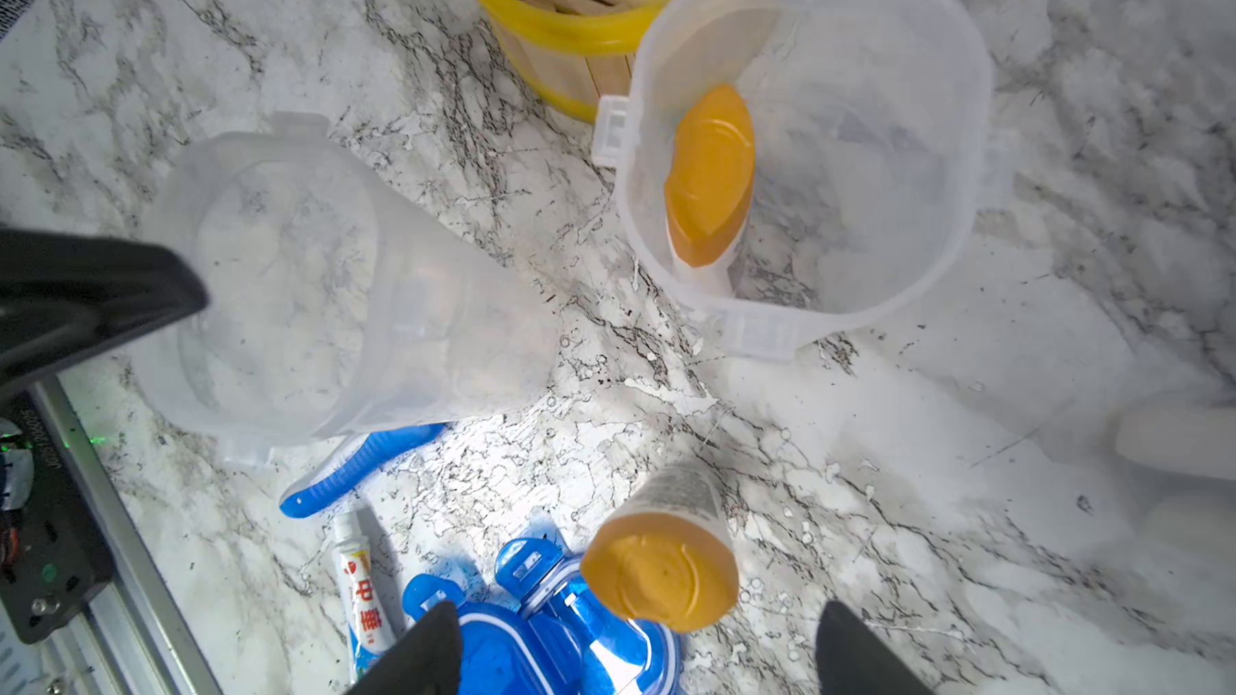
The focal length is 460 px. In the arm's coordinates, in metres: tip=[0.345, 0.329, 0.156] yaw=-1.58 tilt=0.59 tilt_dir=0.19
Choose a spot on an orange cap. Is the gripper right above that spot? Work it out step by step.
Orange cap: at (659, 567)
Where the gripper would land: (655, 595)
Gap right in the image ~ 0.001 m
Gap up in the image ~ 0.006 m
Image right, in the arm's axes = (cos(yaw), sin(yaw)) = (cos(-1.58), sin(-1.58)) = (-0.009, -1.000)
Image up, in the arm's axes = (-sin(yaw), cos(yaw)) = (1.000, -0.009)
Move = gap right * image right + gap up * image up = 0.001 * (-0.009, -1.000) + 0.006 * (1.000, -0.009) = (0.006, -0.001) m
New position = tip + move = (0.345, 0.329) + (0.006, -0.001) = (0.351, 0.328) m
Length of the move = sqrt(0.006**2 + (-0.001)**2) = 0.006 m
Lined up (within 0.02 m)? 0.006 < 0.02, so yes
